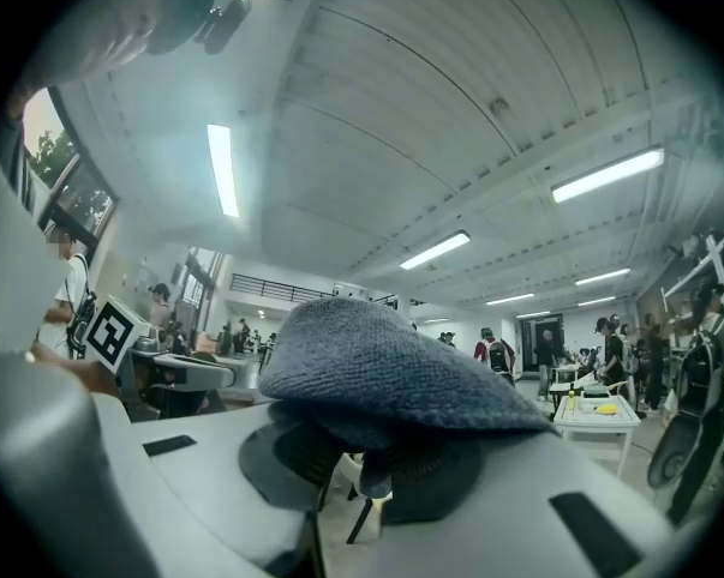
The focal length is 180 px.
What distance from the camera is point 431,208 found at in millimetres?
2077

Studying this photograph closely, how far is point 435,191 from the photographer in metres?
1.823

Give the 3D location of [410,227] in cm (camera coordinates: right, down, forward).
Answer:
(67.1, -87.6, 246.1)

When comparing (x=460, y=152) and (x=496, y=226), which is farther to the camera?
(x=496, y=226)

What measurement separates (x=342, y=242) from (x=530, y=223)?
2.915 m

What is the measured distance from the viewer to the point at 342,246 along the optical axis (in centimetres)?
321.1

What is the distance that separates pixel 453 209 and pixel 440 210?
0.202m

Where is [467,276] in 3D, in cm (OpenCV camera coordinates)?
(232.9, -29.8, 367.8)

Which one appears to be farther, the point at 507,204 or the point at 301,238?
the point at 301,238

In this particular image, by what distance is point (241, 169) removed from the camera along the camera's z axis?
1.514 m

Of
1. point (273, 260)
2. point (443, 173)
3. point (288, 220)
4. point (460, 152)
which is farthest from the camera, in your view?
point (273, 260)

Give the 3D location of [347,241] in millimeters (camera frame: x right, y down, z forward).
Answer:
(-245, -802, 3037)

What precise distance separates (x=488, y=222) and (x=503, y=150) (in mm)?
1127

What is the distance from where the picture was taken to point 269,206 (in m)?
2.255

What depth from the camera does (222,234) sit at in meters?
2.697

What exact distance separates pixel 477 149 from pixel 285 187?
2038mm

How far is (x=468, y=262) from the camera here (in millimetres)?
3280

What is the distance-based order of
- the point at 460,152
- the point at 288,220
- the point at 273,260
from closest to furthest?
the point at 460,152, the point at 288,220, the point at 273,260

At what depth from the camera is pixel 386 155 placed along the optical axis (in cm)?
148.9

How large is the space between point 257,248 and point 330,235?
55.99 inches

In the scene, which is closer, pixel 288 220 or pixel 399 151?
pixel 399 151

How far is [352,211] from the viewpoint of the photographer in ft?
7.616

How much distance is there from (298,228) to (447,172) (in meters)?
2.209
